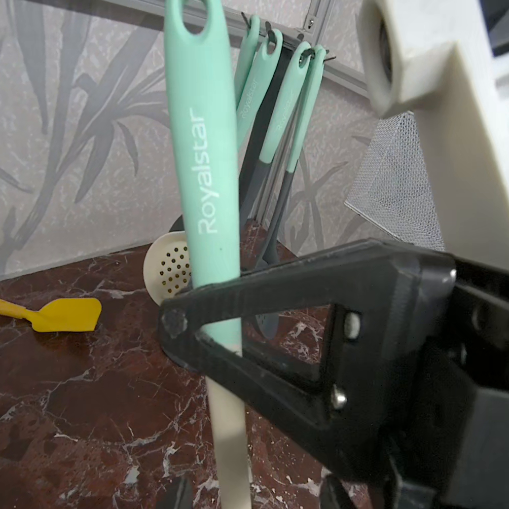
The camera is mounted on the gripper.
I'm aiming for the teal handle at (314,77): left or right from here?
right
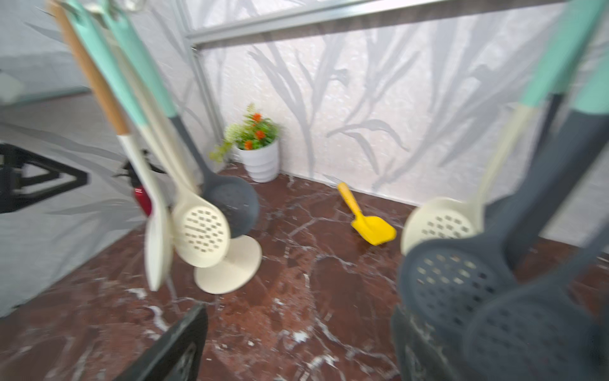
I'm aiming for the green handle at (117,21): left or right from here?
left
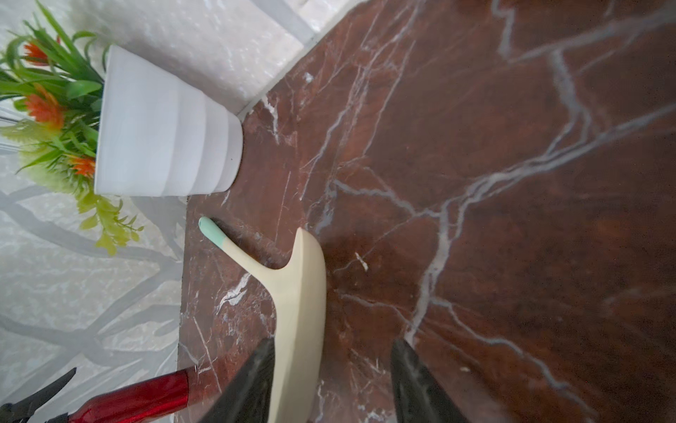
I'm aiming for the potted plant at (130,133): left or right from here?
left
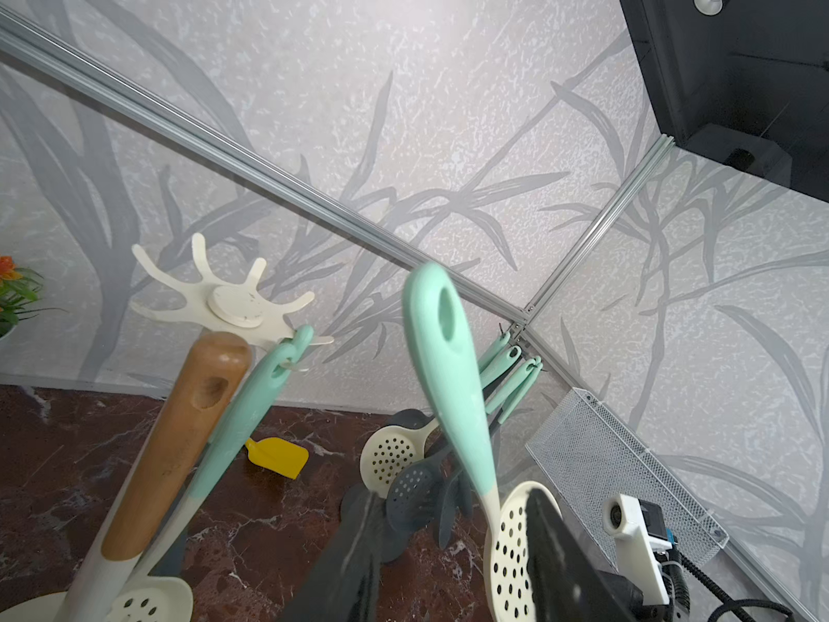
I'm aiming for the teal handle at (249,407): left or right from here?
left
